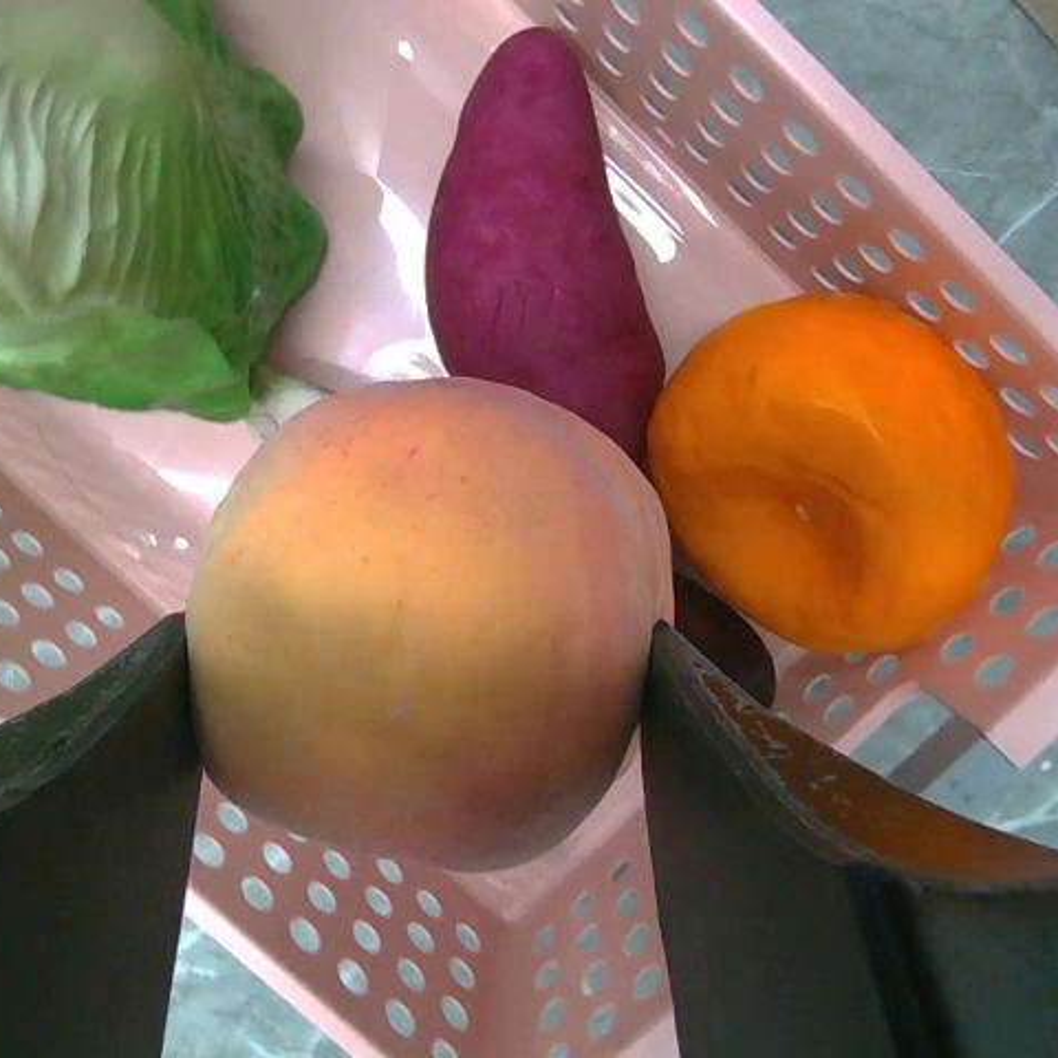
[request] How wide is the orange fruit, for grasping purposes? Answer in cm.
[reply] Something like 7.8 cm.
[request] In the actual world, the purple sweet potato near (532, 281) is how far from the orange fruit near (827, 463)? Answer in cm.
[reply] 7.6 cm or so.
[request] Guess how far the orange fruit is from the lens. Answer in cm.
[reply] Depth: 19.1 cm.
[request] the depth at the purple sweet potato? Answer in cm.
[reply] It's roughly 21.4 cm from the lens.
